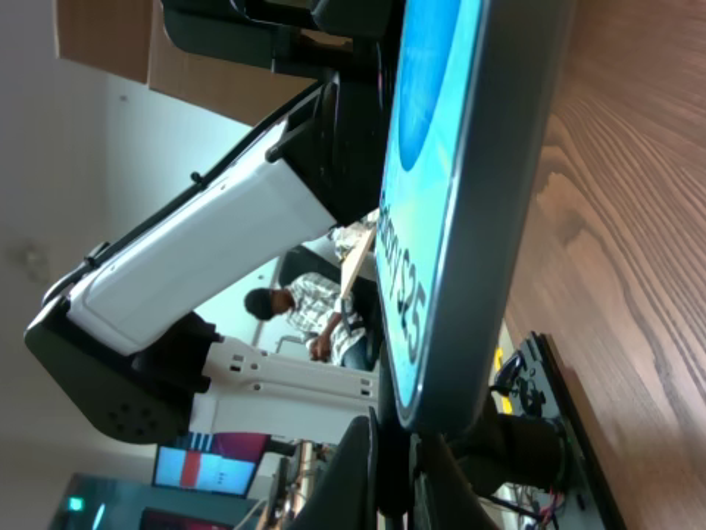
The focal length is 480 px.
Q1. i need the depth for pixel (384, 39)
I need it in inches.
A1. Somewhere near 5.1 in.

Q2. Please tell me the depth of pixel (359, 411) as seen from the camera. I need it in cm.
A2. 38.6 cm.

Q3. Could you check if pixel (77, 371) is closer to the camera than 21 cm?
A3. Nope.

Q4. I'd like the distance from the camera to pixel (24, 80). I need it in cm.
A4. 244.0 cm.

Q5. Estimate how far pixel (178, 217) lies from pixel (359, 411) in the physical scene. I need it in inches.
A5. 8.1 in or so.

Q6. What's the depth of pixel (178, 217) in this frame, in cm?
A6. I'd estimate 28.4 cm.

